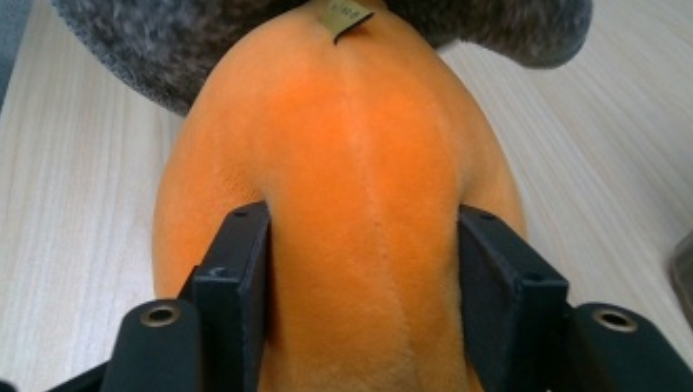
Pixel 72,317 has a depth from the camera of 6.6 inches.
Looking through the camera, the small tag at 346,13 is about 4.0 inches away.
Of pixel 544,272 and pixel 331,34, the one farther from the camera is pixel 331,34.
Pixel 668,100 appears at a camera distance of 13.0 inches.
Pixel 49,310 has a depth from the camera of 6.6 inches.
